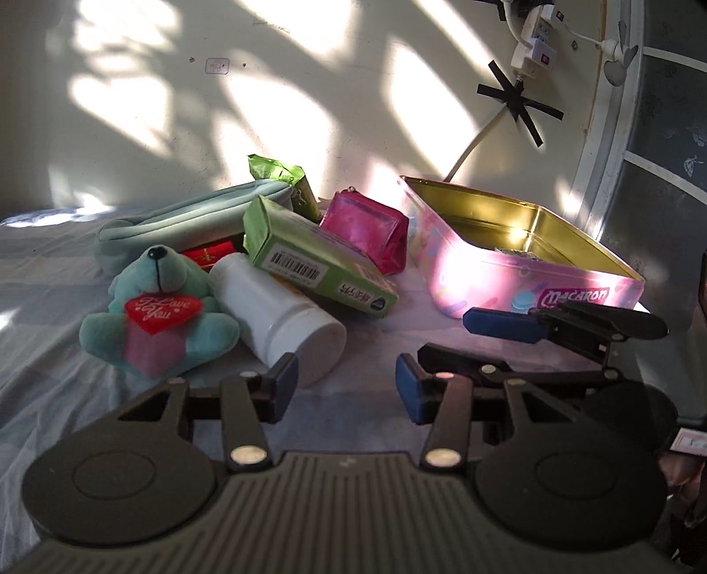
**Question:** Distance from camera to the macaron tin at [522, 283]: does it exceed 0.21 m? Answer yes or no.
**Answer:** yes

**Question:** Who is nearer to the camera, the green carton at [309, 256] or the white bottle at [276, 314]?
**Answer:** It's the white bottle.

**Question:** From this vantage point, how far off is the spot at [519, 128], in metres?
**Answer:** 0.520 m, roughly.

